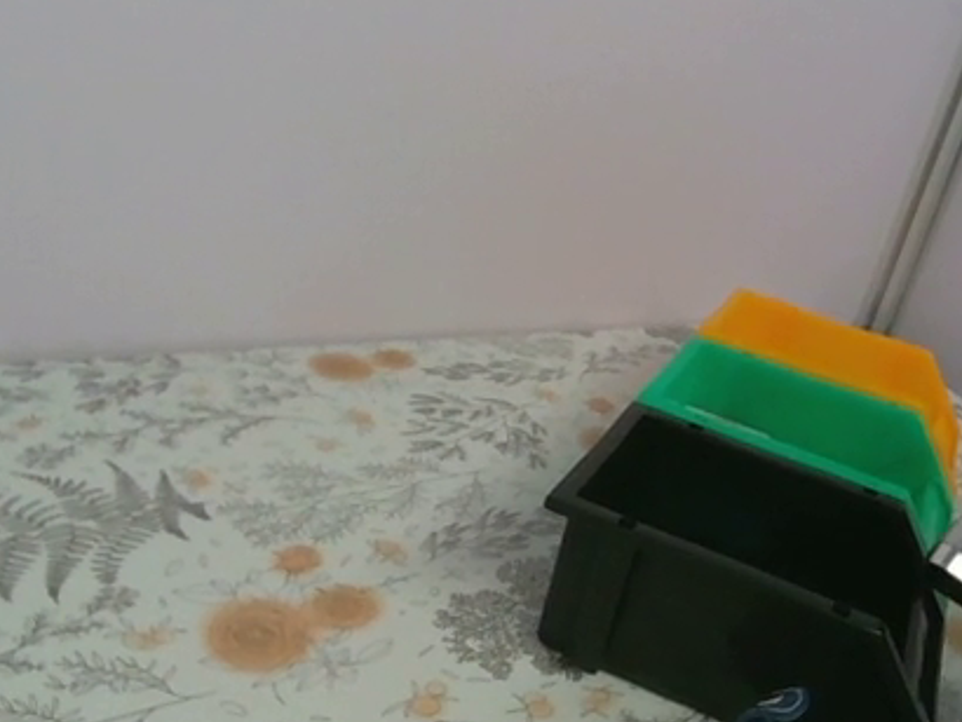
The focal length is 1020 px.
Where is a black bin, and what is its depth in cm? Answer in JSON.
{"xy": [737, 591], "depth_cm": 40.0}
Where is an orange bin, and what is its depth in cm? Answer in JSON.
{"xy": [791, 329], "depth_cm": 69.4}
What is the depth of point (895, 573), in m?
0.490
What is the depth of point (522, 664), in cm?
44.3
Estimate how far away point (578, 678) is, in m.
0.442
